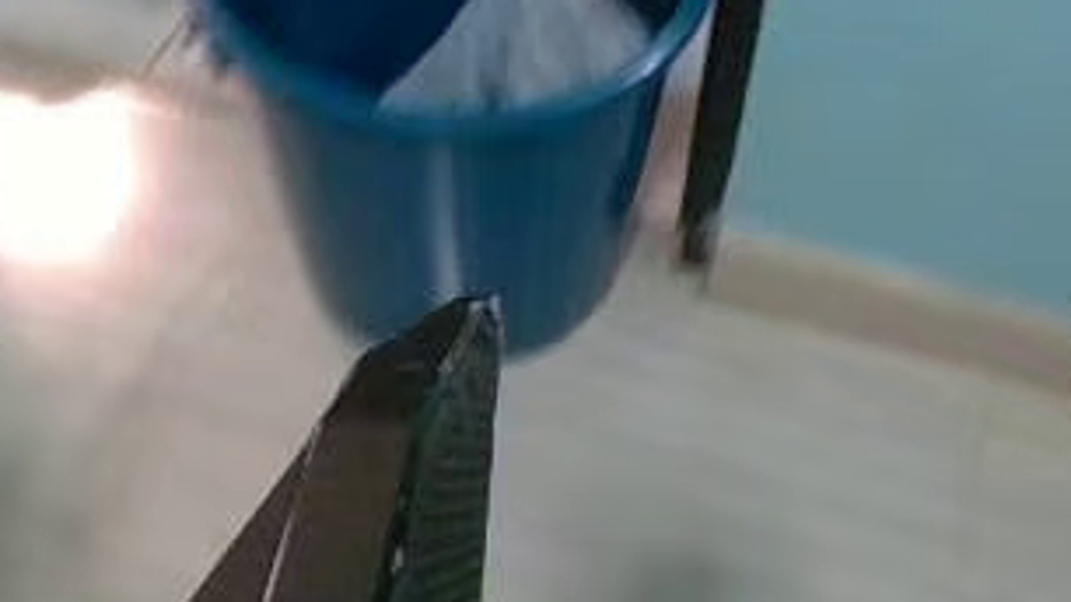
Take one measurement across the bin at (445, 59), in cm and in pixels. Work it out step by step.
True span: about 23.8 cm
Edges: (213, 42), (663, 75)
Span in the image = sqrt((663 - 213)^2 + (75 - 42)^2) = 451 px
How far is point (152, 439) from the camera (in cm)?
89.0
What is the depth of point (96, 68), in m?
1.09
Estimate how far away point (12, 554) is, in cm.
84.0
